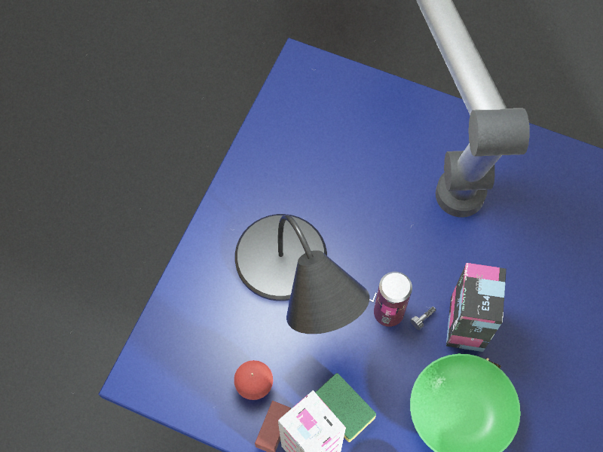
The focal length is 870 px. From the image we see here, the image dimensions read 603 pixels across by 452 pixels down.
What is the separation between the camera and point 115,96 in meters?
2.42

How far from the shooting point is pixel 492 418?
143.1 cm

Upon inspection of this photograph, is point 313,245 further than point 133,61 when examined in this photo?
No

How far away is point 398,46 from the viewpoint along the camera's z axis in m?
2.49

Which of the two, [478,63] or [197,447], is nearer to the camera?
[478,63]

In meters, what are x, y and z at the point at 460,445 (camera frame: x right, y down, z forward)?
(0.257, 0.356, 1.412)

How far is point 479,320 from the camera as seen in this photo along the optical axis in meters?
1.35

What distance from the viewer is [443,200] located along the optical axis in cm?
156.7

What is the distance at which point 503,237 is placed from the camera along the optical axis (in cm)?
157.2

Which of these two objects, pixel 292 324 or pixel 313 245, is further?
pixel 313 245

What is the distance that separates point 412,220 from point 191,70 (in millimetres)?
1098

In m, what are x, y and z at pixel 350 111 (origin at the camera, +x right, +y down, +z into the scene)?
(0.095, -0.222, 1.683)

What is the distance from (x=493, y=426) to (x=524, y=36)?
142.4 cm

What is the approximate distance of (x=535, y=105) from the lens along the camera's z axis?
94.67 inches

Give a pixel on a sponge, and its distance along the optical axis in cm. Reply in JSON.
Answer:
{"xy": [346, 406], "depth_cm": 142.0}

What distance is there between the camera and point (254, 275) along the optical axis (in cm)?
152.5

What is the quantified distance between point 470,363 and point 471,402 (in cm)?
6.5

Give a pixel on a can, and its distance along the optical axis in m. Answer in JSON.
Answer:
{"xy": [392, 298], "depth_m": 1.384}

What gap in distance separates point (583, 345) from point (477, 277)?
0.885 ft
